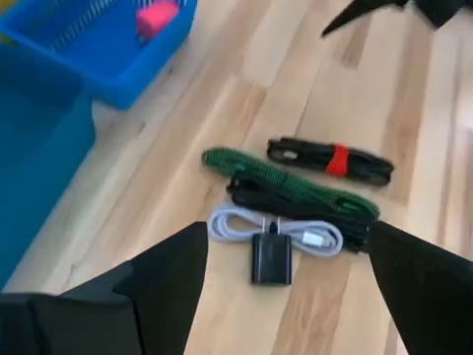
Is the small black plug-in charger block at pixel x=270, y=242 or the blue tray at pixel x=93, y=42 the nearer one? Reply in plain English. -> The small black plug-in charger block, I think.
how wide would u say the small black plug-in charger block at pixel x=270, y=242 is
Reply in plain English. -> Around 3.0 cm across.
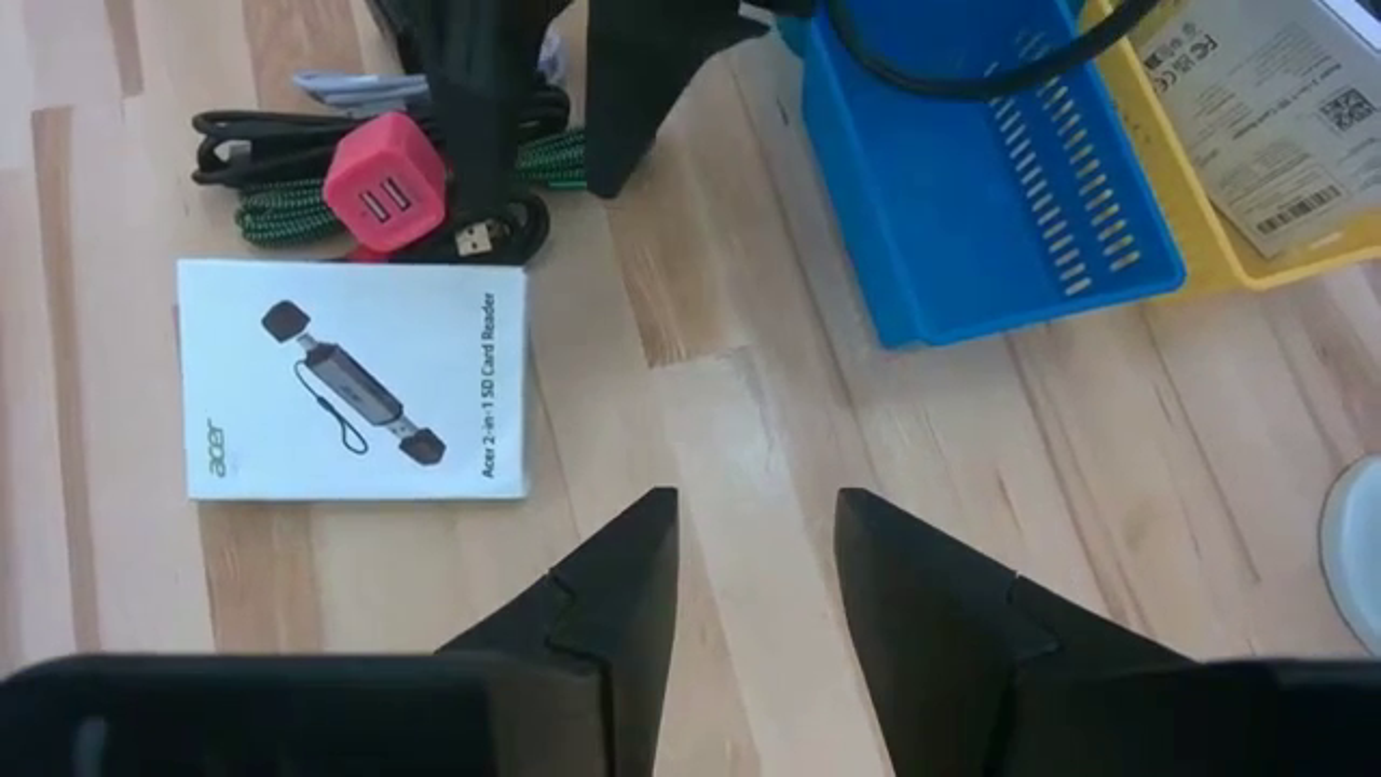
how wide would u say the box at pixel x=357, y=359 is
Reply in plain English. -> Around 11.5 cm across.
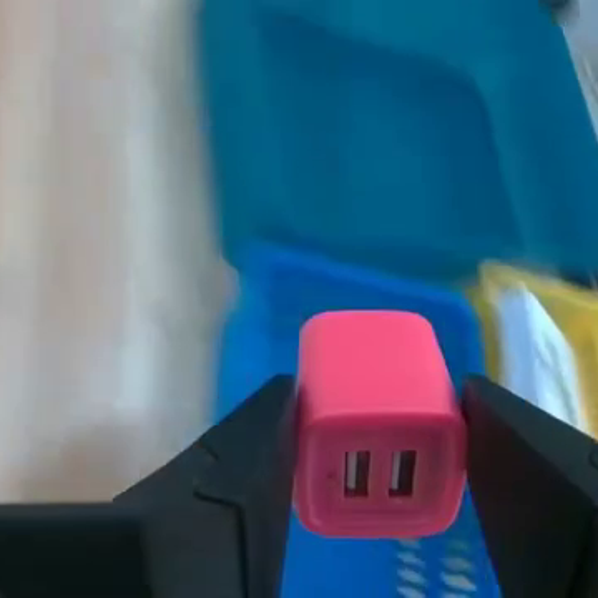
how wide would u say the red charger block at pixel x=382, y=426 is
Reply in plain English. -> Around 2.8 cm across.
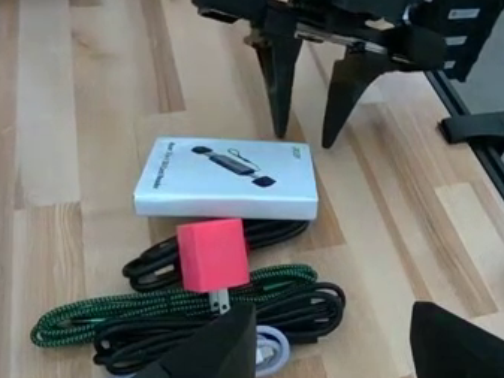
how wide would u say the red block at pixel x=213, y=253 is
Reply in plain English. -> Around 3.7 cm across.
